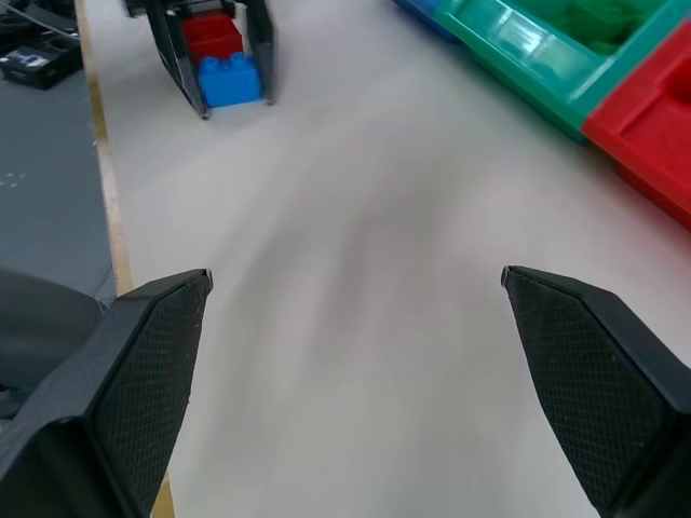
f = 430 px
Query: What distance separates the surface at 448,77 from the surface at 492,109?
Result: 4.0 centimetres
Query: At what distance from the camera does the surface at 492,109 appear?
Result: 23.6 centimetres
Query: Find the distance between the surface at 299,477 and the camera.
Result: 12.3 centimetres
